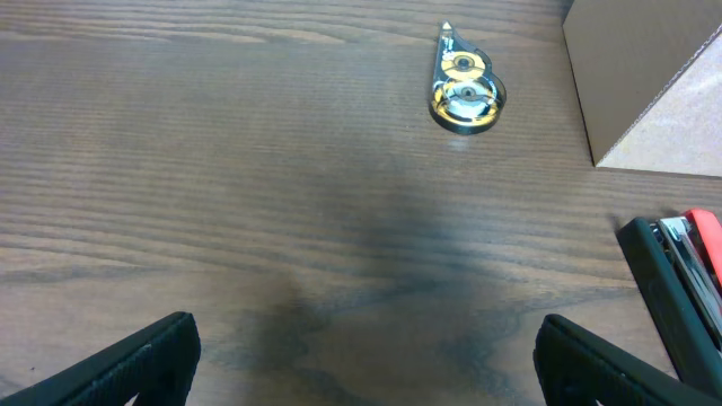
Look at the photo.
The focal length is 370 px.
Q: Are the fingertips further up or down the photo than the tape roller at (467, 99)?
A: down
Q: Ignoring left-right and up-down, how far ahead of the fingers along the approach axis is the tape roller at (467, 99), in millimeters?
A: 162mm
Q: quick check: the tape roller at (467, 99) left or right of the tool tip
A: right
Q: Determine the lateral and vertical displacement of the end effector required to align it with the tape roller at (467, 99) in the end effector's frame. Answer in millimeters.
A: right: 64mm, up: 30mm
